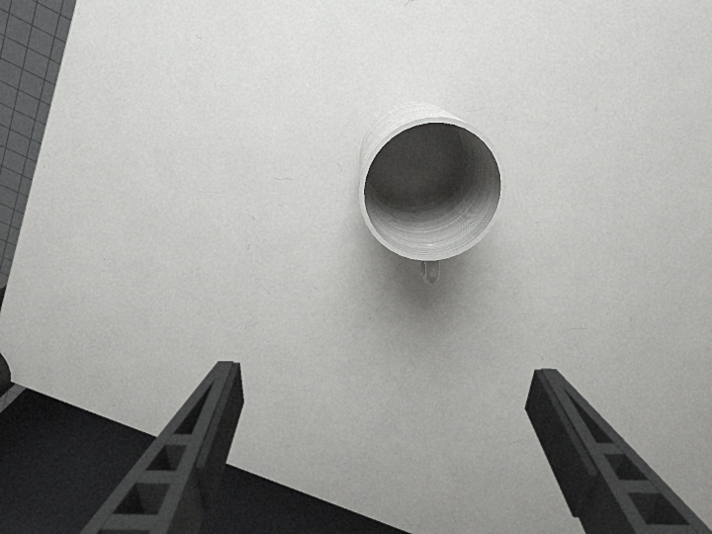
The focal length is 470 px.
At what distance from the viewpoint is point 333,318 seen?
1.450 feet

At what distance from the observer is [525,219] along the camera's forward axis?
0.400 meters

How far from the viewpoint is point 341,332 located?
1.470 feet

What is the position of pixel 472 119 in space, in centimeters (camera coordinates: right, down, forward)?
(9.2, -11.7, 36.8)

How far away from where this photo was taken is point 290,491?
2.282 ft

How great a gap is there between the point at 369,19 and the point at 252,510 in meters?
0.617

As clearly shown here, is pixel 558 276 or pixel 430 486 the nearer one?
pixel 558 276

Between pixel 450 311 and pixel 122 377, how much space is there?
0.335 m

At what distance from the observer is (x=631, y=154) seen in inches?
14.86

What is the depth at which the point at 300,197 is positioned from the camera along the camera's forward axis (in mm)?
395

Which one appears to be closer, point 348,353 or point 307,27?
point 307,27

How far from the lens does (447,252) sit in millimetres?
293

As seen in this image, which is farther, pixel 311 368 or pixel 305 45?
pixel 311 368

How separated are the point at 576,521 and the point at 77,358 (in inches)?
22.91

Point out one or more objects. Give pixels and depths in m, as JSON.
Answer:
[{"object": "mug", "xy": [428, 184], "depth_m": 0.385}]

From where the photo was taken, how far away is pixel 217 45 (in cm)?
34.9

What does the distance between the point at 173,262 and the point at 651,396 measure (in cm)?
48.8

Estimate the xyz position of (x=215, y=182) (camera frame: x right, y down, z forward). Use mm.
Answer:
(-118, -71, 391)
